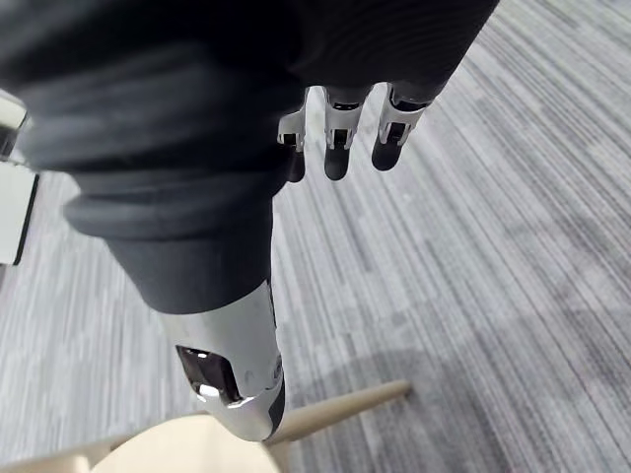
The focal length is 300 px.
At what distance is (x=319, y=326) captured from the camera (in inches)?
27.27

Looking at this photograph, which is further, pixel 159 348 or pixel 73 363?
pixel 73 363

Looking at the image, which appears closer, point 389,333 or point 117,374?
point 389,333

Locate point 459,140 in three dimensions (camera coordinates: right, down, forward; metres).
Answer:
(0.320, -0.223, 0.626)

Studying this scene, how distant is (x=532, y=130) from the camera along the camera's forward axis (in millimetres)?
548

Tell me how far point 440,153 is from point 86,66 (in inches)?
27.82

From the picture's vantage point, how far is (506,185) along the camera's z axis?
0.547 metres

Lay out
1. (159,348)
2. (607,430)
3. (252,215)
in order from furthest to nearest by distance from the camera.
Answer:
(159,348) > (607,430) > (252,215)

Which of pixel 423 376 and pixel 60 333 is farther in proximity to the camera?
pixel 60 333

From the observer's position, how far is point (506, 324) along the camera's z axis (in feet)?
1.602

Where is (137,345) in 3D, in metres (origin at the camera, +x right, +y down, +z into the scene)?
(-0.644, 0.376, 1.144)

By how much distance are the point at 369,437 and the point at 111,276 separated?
4.617 ft

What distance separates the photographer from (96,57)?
0.037 meters

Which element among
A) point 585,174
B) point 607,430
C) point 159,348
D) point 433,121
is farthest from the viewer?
point 159,348

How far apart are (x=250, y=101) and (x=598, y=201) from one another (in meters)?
0.626

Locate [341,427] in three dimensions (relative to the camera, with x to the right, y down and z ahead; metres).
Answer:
(0.070, 0.360, 0.598)

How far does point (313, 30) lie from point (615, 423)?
23.46 inches

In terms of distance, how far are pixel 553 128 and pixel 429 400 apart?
527 millimetres

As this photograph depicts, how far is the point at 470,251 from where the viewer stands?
550 millimetres

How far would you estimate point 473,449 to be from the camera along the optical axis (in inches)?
18.38

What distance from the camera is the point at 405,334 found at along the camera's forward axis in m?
0.574

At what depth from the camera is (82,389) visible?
1.323 metres

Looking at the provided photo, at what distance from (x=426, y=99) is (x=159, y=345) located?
1.176 m
